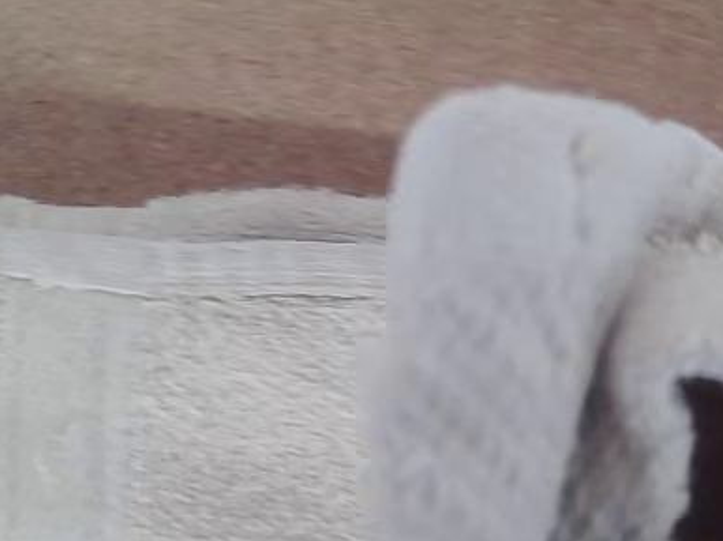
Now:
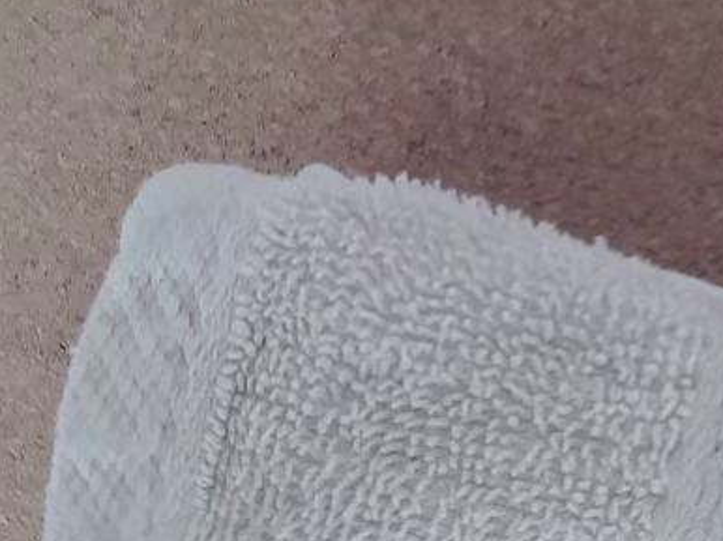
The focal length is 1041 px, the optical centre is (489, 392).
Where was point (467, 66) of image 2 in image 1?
out of view
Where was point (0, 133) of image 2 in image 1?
out of view
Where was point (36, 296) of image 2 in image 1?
out of view
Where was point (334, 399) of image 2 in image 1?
out of view
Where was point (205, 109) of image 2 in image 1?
out of view
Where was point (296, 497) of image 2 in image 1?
out of view
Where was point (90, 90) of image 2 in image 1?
out of view
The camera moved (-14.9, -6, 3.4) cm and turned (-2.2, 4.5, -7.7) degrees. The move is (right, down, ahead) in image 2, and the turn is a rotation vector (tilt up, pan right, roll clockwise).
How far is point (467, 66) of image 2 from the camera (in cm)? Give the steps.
Same point in image 1: out of view, so can't triangulate
Depth ≈ 13.9 cm
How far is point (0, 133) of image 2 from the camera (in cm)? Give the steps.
Same point in image 1: out of view, so can't triangulate
Depth ≈ 13.0 cm
